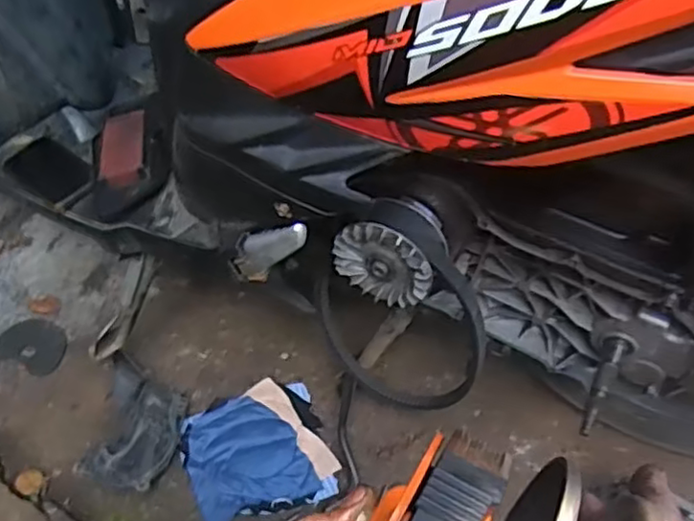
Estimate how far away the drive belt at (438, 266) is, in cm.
81.9
